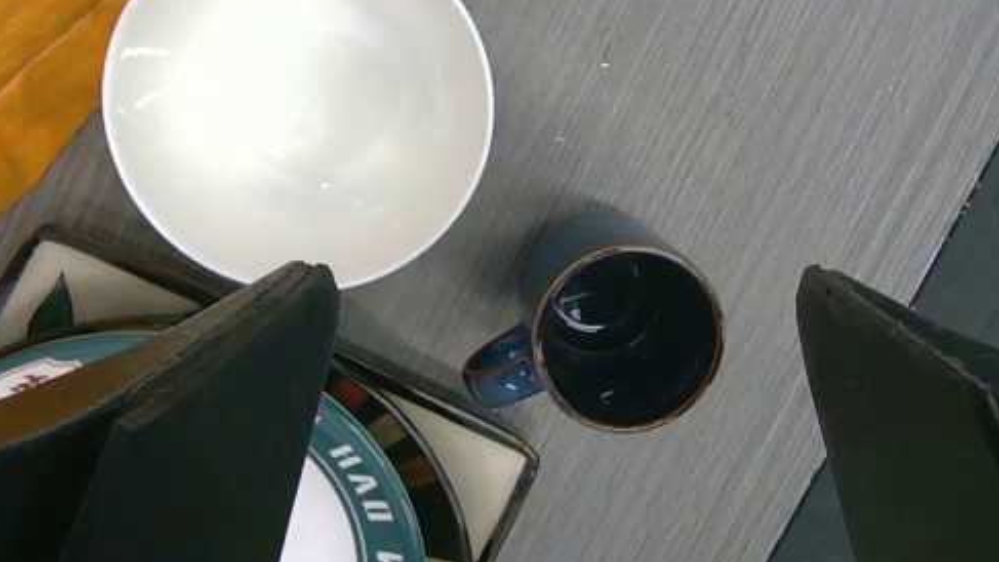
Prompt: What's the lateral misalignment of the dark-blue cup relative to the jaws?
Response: Should be 0.018 m right.

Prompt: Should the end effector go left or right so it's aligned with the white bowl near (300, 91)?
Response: Looks like left.

